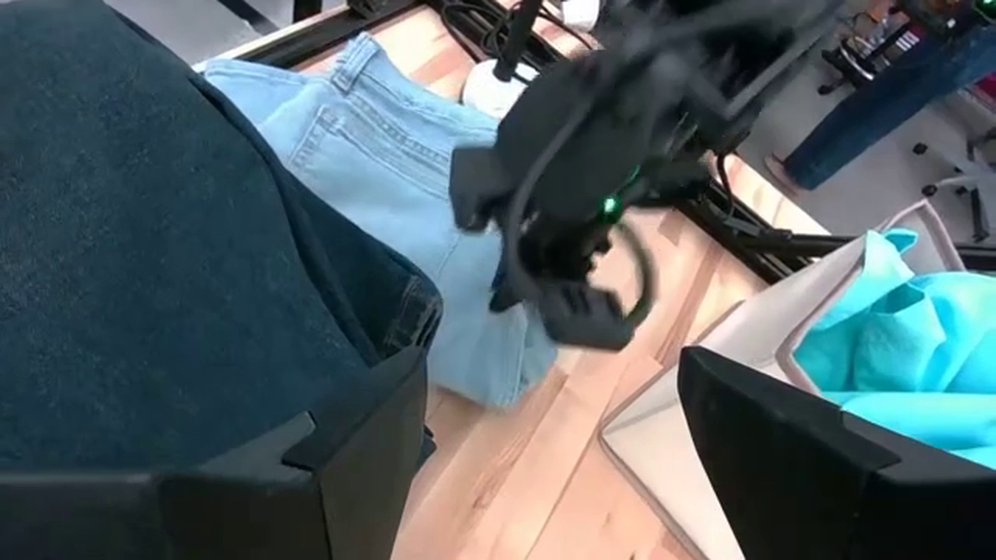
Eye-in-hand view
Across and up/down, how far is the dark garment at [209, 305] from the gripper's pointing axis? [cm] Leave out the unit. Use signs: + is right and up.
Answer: (-14.1, -2.9)
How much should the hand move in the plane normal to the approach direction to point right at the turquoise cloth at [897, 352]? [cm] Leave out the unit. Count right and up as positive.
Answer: (26.5, -10.8)
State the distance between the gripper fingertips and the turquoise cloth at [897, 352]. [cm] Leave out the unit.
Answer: 35.9
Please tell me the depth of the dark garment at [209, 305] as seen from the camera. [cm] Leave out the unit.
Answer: 22.2
